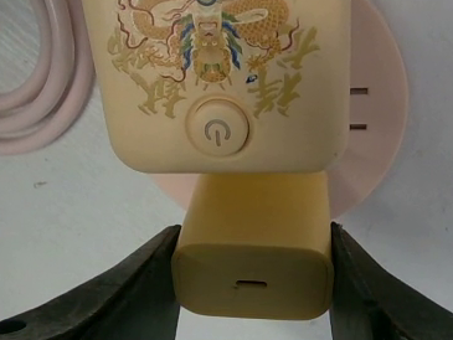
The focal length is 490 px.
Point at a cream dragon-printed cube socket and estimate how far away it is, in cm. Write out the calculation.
Position in the image: (216, 5)
Opposite edges: (89, 36), (349, 36)
Size in pixels = 349 - 89 = 260 px
Actual size ≈ 5.5 cm
Distance from the camera = focal length * actual size / size in pixels = 490 * 5.5 / 260 = 10.4 cm
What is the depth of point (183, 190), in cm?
18.5
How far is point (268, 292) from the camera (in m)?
0.128
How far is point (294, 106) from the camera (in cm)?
10.5
